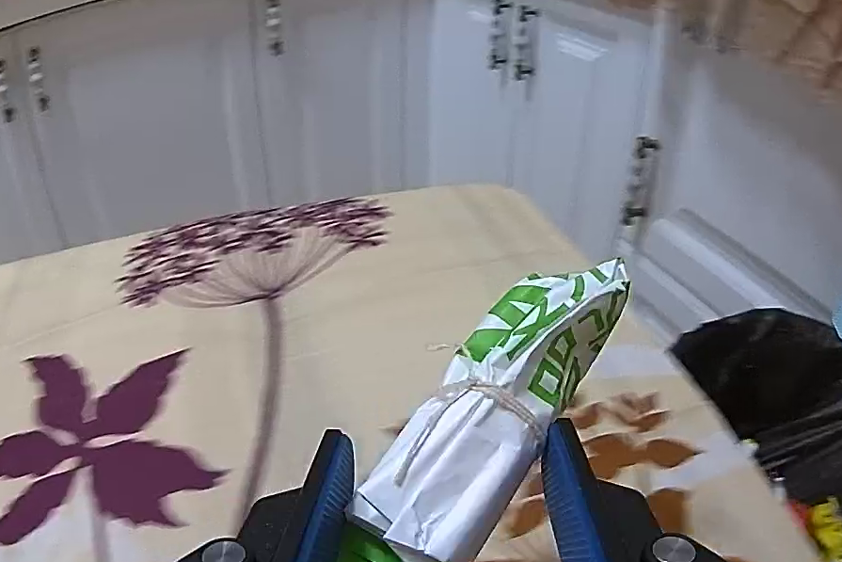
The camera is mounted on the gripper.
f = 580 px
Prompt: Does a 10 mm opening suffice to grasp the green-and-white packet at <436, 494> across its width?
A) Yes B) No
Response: B

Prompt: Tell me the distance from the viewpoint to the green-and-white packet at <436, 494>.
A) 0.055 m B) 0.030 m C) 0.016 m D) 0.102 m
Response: D

